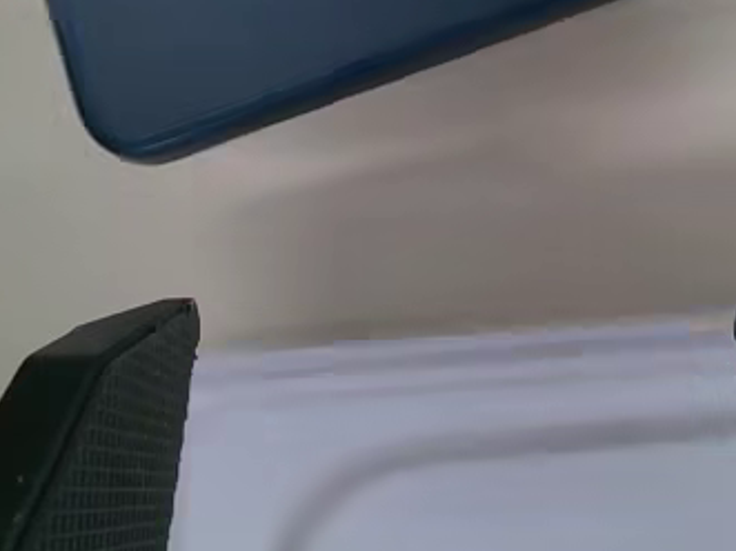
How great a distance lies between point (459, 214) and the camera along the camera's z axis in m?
0.224

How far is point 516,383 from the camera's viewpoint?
0.193 m

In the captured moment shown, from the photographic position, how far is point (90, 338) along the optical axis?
83 millimetres

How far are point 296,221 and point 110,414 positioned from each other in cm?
15.0

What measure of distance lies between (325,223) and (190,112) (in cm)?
7.4

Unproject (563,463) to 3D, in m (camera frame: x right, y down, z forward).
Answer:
(0.041, 0.039, 0.181)

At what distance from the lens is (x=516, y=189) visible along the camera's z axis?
229mm

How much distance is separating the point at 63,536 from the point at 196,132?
0.098m

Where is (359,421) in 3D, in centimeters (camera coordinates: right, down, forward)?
(-0.2, 3.1, 18.9)

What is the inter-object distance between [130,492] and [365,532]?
0.335 feet

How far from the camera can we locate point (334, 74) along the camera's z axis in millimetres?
148

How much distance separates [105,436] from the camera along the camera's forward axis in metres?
0.074

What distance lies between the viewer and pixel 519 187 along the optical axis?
0.753 ft

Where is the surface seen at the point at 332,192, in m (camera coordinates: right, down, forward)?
(-0.009, -0.022, 0.229)

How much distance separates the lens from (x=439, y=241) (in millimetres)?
219

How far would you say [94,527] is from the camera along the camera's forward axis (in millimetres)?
71
